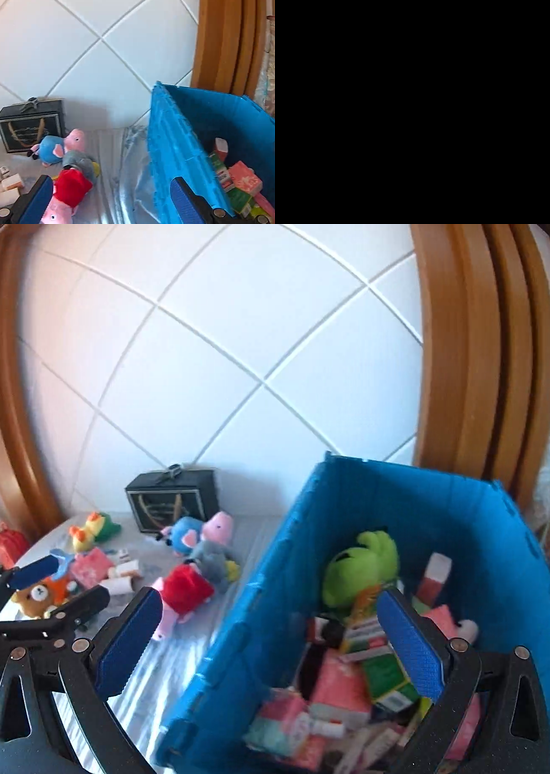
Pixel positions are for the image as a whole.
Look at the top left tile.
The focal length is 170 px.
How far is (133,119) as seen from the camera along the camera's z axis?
2.823ft

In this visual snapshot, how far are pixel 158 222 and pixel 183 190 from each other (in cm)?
40.7

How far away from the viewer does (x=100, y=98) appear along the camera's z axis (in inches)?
29.67

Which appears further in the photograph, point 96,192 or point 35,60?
point 35,60

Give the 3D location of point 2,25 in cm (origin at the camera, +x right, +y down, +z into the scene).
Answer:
(-50.7, -37.3, 45.4)

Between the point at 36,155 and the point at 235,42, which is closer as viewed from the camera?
the point at 36,155

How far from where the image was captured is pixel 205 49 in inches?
27.38

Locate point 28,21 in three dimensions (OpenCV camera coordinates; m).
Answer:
(-0.402, -0.372, 0.498)

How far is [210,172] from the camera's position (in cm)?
21.1

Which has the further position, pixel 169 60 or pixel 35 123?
pixel 169 60

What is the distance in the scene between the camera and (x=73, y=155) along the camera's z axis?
1.666 feet

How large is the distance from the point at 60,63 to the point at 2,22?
0.322 metres

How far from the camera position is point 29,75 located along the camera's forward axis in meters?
0.591

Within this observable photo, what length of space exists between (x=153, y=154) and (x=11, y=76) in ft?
2.095

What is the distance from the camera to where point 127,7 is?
0.614 metres

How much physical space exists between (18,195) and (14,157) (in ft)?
0.803

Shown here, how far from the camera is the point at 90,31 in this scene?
0.611 m
